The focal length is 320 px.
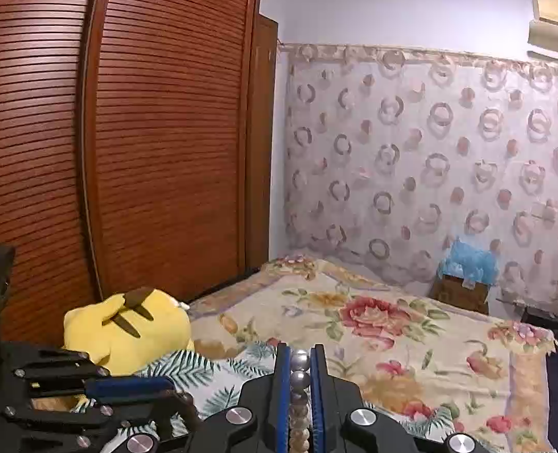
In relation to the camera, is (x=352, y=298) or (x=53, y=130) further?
(x=352, y=298)

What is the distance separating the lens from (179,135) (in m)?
1.075

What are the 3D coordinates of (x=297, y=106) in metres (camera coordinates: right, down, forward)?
(0.120, -0.894, 2.229)

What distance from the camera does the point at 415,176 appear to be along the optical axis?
6.140ft

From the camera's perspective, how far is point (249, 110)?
1.333m

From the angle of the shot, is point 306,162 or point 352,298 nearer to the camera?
point 352,298

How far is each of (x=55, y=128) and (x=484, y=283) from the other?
2125mm

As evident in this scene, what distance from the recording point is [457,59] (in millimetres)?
1551

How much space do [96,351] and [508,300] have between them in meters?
2.138

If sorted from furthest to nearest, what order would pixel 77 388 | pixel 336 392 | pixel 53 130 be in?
1. pixel 53 130
2. pixel 77 388
3. pixel 336 392

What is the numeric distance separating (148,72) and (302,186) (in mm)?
1579

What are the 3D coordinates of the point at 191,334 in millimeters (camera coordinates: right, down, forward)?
(-248, 294, 823)

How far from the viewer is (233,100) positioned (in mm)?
1265

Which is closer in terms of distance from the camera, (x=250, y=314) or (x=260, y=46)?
(x=250, y=314)

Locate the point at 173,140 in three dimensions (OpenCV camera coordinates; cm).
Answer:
(-37.2, -31.3, 106.1)

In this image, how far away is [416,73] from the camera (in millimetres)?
1725

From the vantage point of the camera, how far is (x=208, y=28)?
41.29 inches

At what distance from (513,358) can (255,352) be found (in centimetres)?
92.7

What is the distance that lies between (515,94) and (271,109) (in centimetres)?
166.8

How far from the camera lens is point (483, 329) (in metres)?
1.012

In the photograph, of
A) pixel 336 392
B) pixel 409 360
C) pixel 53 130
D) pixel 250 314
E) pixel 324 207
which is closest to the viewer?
pixel 336 392

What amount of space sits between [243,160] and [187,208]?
13.94 inches

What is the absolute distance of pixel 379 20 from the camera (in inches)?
69.82
